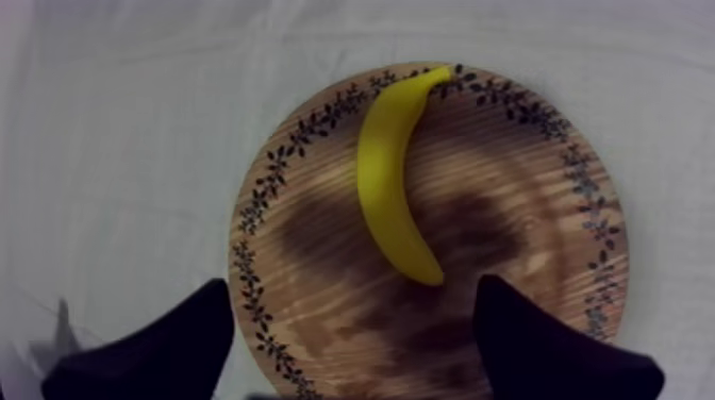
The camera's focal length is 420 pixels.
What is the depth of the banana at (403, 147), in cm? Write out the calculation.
Physical size ≈ 13.0 cm
Endpoints: (397, 270), (407, 78)
Size in pixels = √((407 − 397)² + (270 − 78)²) = 192 px
Distance = focal length × physical size ÷ size in pixels = 420 × 13.0 ÷ 192 = 28.4 cm
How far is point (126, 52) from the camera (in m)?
0.38
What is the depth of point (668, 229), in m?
0.25
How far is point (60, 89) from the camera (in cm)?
41.9
